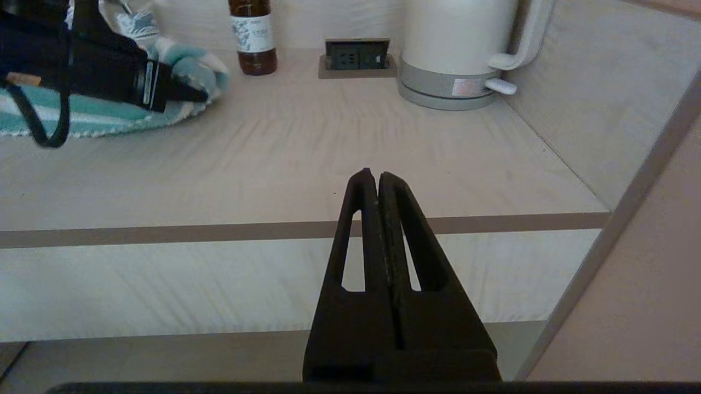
[request] Is the spot at (545, 226) nearer the camera than the spot at (171, 124) is?
[reply] yes
[request] Who is nearer to the camera, the spot at (545, 233) or the spot at (400, 164)? Tell me briefly.
[reply] The spot at (545, 233) is the nearer one.
[request] Estimate the distance from the camera to the spot at (202, 233). [centimeters] Round it. Tell me briefly.
[reply] 27 centimetres from the camera.
[request] Not the pixel distance, the real one: how far is the spot at (545, 233) from the spot at (202, 233)? [centimeters] Round it. Tell me briefly.
[reply] About 27 centimetres, straight-line.
[request] Distance from the spot at (545, 226) to the spot at (171, 124)? [centimeters] Round it. Tell me briefly.
[reply] Just about 40 centimetres.
